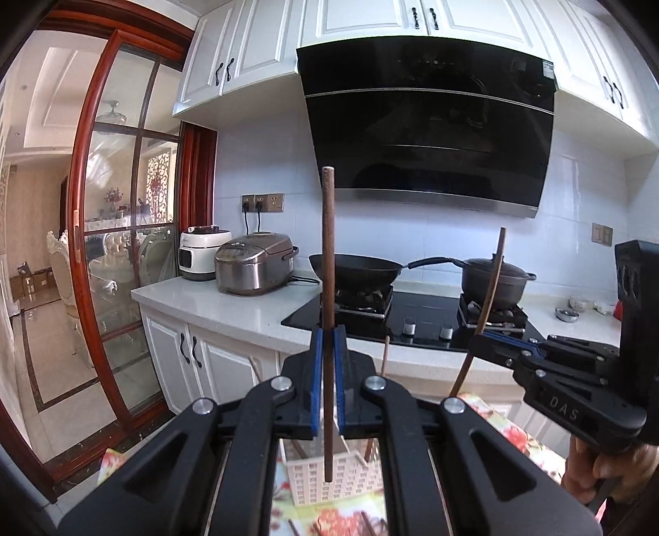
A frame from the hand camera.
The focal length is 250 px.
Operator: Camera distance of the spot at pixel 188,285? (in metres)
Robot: approx. 0.995 metres
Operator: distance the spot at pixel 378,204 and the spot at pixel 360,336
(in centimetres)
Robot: approx. 62.9 centimetres
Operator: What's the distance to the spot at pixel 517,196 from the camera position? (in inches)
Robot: approx. 28.7 inches
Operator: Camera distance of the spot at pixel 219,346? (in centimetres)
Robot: approx. 73.4 centimetres
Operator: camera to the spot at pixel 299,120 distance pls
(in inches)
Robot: approx. 42.6 inches
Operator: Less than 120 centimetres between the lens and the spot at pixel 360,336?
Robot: yes
